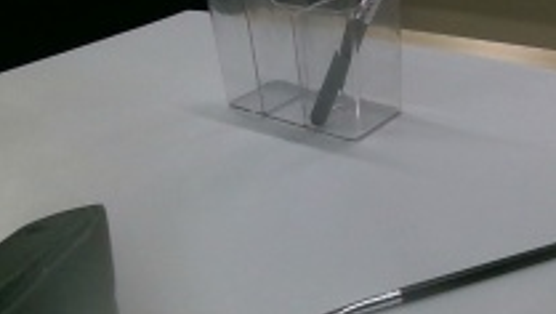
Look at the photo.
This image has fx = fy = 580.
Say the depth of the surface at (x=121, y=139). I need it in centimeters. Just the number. 42.6
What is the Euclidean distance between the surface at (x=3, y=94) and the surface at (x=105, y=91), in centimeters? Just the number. 10.0
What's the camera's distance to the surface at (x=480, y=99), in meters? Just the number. 0.406
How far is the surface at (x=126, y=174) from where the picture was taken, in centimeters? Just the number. 37.9
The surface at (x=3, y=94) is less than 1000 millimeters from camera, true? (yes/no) Yes
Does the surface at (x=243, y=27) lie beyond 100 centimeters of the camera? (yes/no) No
